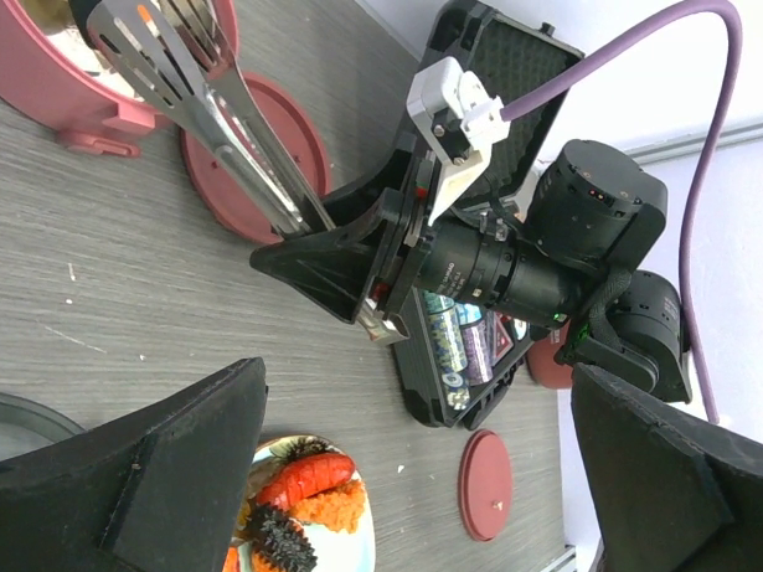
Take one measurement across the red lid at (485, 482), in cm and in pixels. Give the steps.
True size ≈ 13.8 cm
Opposite edges: (485, 431), (485, 540)
Apparent size = 540 - 431 = 109 px
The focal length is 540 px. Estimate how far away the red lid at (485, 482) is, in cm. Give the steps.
Depth = focal length * true size / apparent size = 540 * 13.8 / 109 = 68.4 cm
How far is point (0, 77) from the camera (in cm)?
28.2
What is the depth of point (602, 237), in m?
0.296
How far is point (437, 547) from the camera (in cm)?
61.4
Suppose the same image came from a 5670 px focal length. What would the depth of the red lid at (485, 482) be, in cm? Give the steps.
Depth = focal length * true size / apparent size = 5670 * 13.8 / 109 = 717.9 cm
